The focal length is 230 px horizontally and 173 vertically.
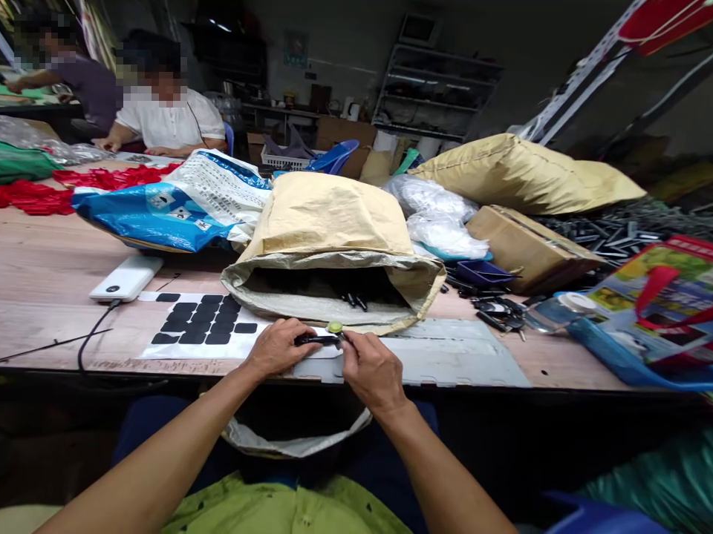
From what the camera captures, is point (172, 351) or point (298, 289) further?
point (298, 289)

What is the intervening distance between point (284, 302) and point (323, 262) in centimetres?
14.8

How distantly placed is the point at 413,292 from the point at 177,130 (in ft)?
5.234

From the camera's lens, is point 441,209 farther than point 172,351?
Yes

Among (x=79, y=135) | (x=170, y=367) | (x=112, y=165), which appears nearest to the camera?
(x=170, y=367)

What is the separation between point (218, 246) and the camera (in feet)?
1.882

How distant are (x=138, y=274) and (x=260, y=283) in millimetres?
247

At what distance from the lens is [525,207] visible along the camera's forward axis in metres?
0.993

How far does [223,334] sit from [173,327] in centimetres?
9.4

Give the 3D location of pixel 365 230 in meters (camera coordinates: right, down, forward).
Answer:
(0.016, -0.104, 0.503)

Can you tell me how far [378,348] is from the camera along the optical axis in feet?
1.151

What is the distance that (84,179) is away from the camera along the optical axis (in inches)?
27.57

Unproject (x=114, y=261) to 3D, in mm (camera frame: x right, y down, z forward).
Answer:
(-556, -17, 477)

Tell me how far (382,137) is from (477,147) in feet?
10.462

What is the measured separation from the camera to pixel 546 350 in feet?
1.847

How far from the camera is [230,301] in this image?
466 mm

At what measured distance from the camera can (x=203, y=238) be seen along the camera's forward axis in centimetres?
48.3

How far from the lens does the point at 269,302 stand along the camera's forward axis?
0.485 m

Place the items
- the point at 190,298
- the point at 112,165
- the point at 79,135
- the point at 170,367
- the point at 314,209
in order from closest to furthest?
the point at 170,367, the point at 190,298, the point at 314,209, the point at 112,165, the point at 79,135

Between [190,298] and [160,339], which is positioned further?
[190,298]

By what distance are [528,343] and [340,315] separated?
42.8 centimetres

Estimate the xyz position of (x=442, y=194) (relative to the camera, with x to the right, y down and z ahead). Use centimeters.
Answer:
(30.8, -35.4, 89.6)

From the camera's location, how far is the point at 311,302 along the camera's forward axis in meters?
0.517
